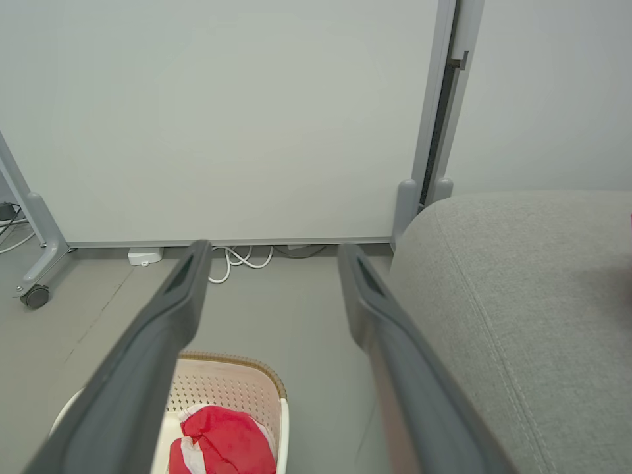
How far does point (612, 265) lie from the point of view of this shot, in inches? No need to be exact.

13 inches.

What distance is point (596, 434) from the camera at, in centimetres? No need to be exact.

22 centimetres.

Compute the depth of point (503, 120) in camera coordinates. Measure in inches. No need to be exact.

27 inches.

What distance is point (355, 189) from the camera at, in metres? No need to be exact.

0.78 metres.

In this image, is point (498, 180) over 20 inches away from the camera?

Yes.

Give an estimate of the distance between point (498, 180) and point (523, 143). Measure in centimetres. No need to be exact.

9 centimetres.

